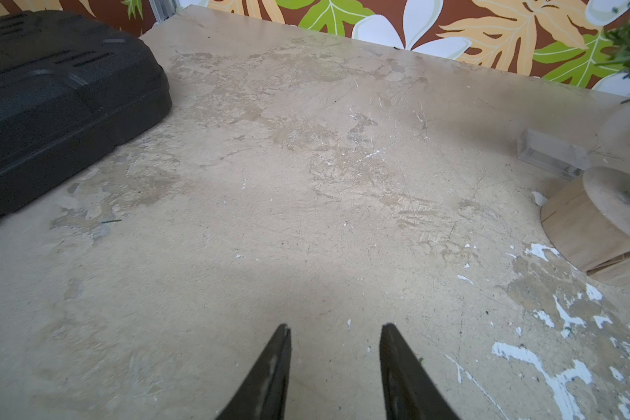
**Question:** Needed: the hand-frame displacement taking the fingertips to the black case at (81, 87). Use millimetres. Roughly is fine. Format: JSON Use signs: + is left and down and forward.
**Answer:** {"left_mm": 197, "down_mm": -77, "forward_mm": 142}

